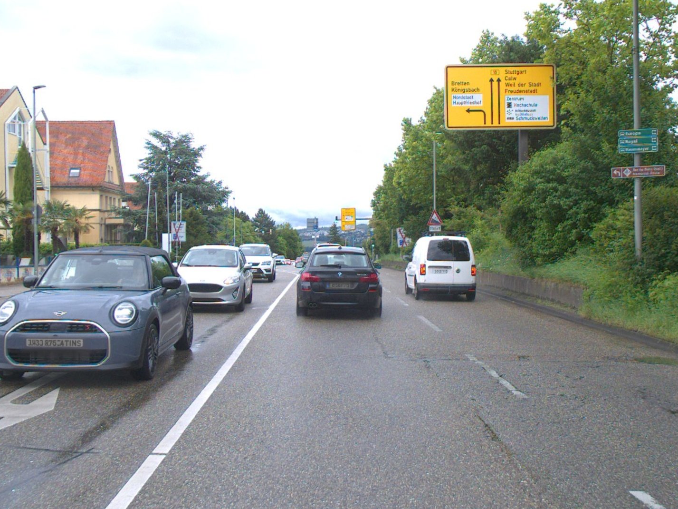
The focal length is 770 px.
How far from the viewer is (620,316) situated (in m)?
14.3

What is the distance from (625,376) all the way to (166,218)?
73254 mm

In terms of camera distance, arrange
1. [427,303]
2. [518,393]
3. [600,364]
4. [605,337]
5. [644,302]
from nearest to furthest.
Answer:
[518,393], [600,364], [605,337], [644,302], [427,303]

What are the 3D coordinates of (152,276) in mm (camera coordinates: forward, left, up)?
(10277, 2489, -278)

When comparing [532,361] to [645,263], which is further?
[645,263]

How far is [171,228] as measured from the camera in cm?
6643

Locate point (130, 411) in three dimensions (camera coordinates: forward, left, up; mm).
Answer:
(6971, 1880, -1342)

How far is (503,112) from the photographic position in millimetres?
24696

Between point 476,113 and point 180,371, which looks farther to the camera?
point 476,113

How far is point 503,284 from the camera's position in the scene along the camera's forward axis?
2560cm

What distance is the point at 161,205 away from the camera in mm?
78451

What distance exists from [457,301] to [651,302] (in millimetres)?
6920

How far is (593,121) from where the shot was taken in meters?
20.0

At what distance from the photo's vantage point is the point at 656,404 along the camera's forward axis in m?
7.27

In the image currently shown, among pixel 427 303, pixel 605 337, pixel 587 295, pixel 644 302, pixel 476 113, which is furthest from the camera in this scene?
pixel 476 113

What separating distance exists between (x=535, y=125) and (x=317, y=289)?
41.1 feet

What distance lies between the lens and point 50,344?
8.17m

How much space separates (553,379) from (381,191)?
70905 millimetres

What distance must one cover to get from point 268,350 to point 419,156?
39487 millimetres

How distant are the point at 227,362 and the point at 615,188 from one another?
521 inches

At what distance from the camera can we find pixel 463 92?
2467 cm

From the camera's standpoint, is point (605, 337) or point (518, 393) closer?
point (518, 393)

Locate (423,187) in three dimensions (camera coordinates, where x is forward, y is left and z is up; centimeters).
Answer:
(5055, -556, 424)
